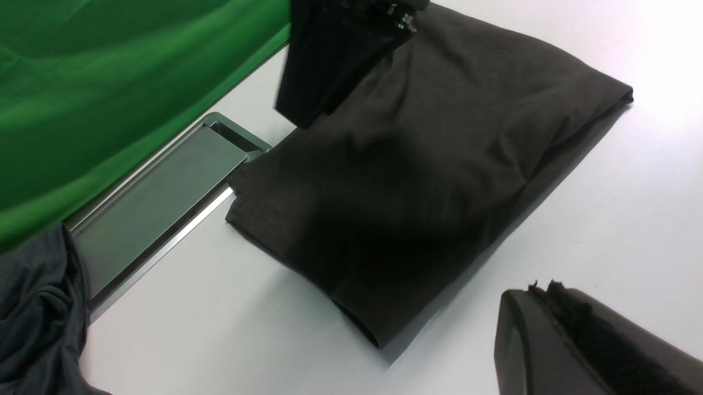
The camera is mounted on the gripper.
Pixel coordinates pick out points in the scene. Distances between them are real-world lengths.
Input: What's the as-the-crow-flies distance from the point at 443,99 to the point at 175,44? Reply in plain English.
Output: I'd say 28.9 cm.
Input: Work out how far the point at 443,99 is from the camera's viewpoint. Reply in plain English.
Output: I'd say 50.7 cm.
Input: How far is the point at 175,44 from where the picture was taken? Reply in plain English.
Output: 53.0 cm, roughly.
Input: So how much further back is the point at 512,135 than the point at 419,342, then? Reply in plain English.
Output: Estimated 6.3 cm.
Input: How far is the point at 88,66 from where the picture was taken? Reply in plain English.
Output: 47.7 cm, roughly.
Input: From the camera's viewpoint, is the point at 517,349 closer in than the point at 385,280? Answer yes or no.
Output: Yes.
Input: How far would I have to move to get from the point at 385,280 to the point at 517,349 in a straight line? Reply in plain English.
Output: Just about 30.5 cm.
